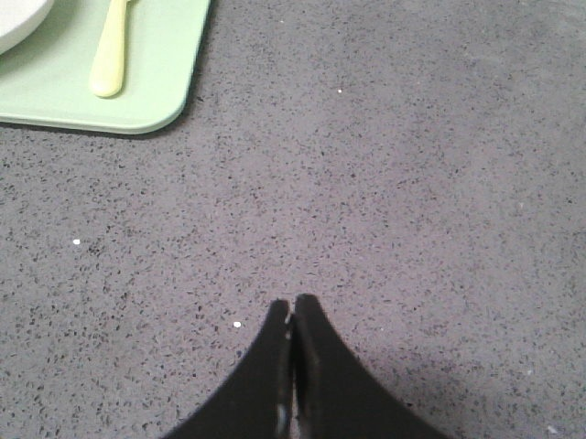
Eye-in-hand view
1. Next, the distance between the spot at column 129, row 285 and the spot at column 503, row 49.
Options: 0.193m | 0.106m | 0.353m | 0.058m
0.353m
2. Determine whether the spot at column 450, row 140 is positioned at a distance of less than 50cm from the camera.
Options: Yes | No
Yes
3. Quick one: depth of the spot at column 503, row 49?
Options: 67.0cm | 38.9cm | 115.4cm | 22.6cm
38.9cm
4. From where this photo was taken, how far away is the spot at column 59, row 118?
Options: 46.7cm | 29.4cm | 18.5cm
29.4cm
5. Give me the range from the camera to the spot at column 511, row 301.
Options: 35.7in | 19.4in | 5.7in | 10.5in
10.5in
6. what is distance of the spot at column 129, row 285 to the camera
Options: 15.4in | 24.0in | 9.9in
9.9in
